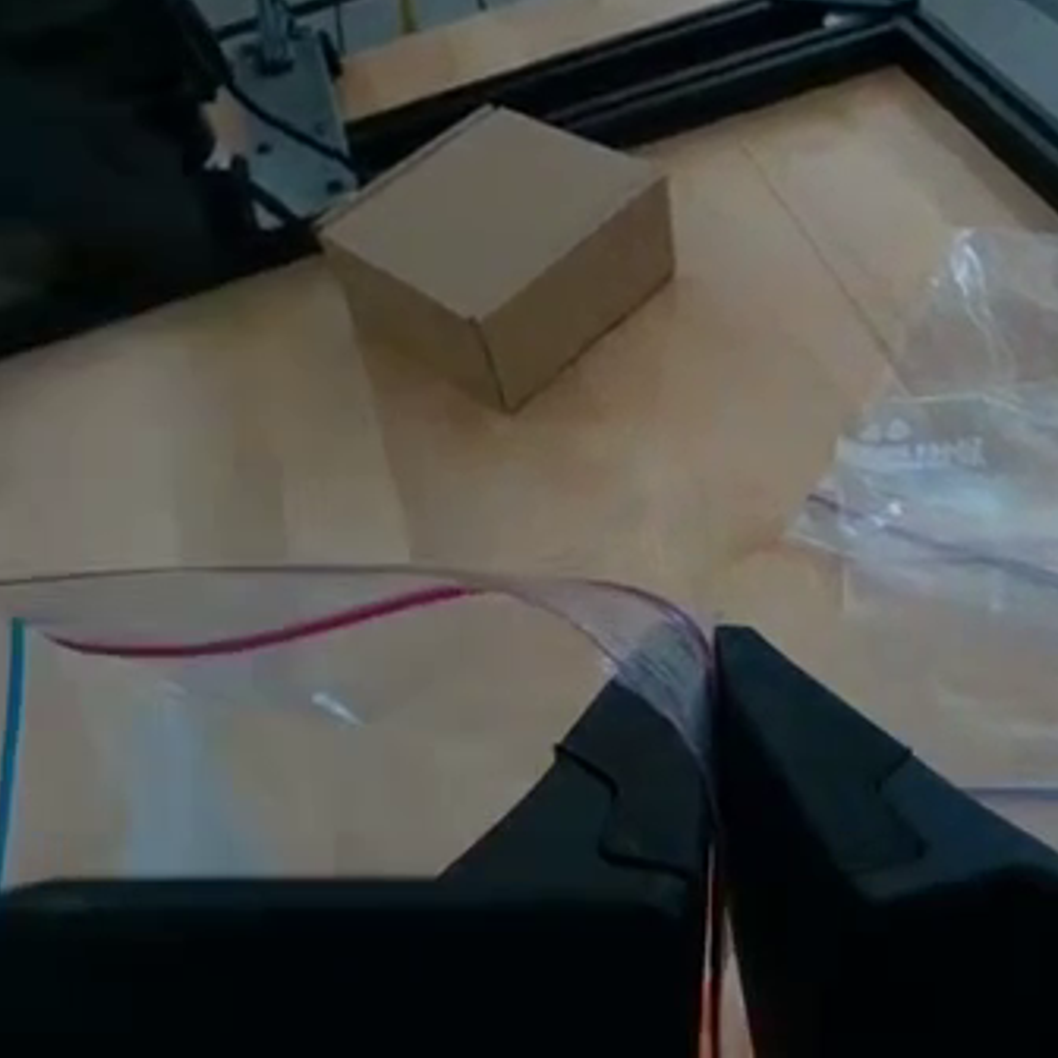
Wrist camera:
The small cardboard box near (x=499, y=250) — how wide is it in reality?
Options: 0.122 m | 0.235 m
0.122 m
